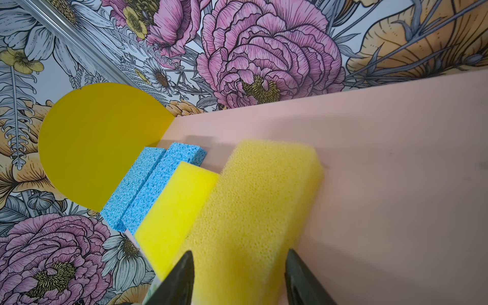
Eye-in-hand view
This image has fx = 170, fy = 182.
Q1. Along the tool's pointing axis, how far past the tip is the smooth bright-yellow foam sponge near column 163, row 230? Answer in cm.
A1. 5.1 cm.

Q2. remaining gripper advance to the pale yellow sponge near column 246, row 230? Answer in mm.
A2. 19 mm.

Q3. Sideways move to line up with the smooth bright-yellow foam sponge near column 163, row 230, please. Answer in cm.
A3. 6.7 cm to the left.

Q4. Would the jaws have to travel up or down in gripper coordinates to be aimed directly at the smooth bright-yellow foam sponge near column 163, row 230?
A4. Down.

